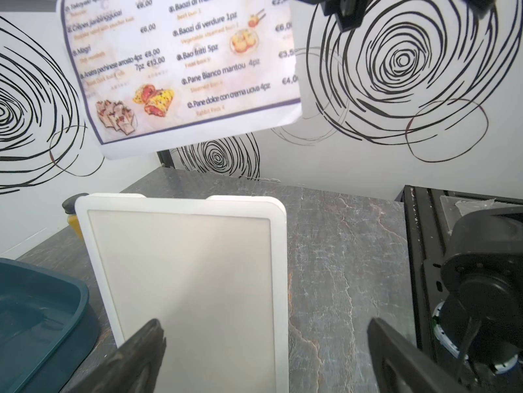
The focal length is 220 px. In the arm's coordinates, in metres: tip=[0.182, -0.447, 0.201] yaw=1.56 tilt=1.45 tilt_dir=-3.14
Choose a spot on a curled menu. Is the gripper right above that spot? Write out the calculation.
Curled menu: pixel (184, 70)
Going straight down, the gripper lands: below the image
Offset right in the image ≈ -0.037 m
Offset up in the image ≈ 0.086 m
Image right, in the arm's axes = (cos(yaw), sin(yaw)) = (cos(1.56), sin(1.56)) = (0.011, 1.000)
Image up, in the arm's axes = (-sin(yaw), cos(yaw)) = (-1.000, 0.011)
Move = offset right × image right + offset up × image up = -0.037 × (0.011, 1.000) + 0.086 × (-1.000, 0.011) = (-0.086, -0.036) m
New position = tip + move = (0.182, -0.447) + (-0.086, -0.036) = (0.096, -0.483) m
Distance to move = √((-0.086)² + (-0.036)²) = 0.093 m
Lined up (within 0.02 m)? 0.093 ≥ 0.02, so no
